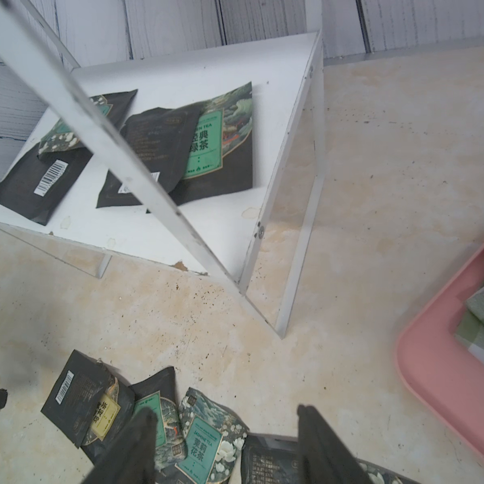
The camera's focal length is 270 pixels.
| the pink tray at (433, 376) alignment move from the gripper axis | right by 174 mm, down by 100 mm |
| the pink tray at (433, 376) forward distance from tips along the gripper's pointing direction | 103 mm |
